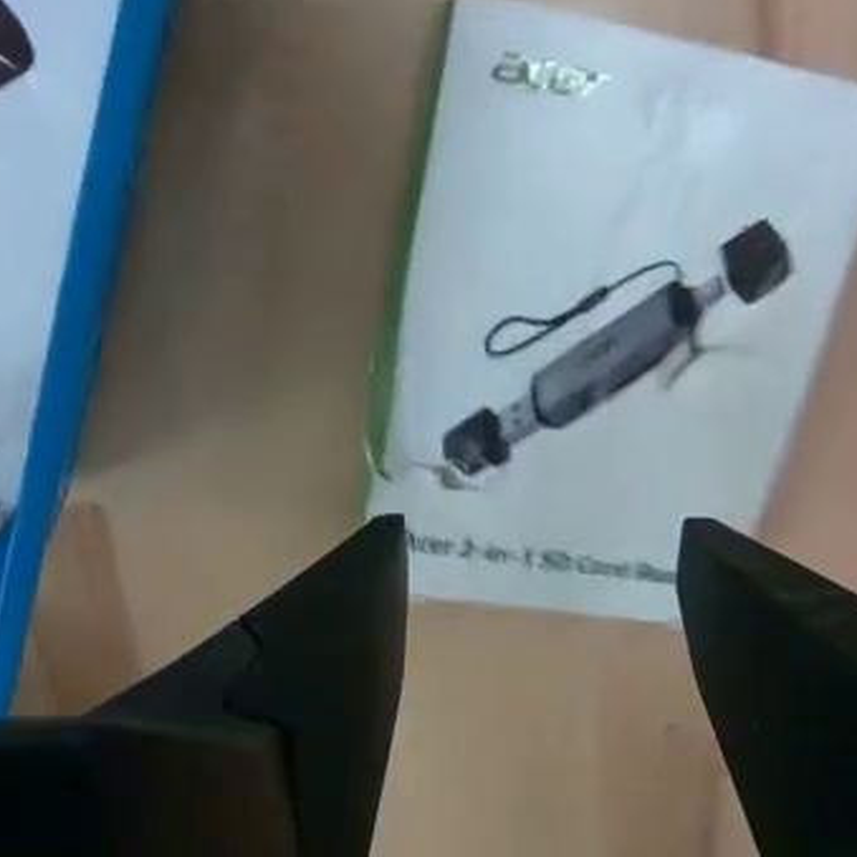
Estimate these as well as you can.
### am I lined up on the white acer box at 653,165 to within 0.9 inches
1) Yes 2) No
2)

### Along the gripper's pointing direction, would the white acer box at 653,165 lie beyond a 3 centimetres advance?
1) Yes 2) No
1)

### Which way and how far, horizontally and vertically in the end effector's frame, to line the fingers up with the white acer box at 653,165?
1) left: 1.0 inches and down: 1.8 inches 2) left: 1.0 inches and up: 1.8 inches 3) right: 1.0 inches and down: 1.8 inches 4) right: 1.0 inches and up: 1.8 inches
4)

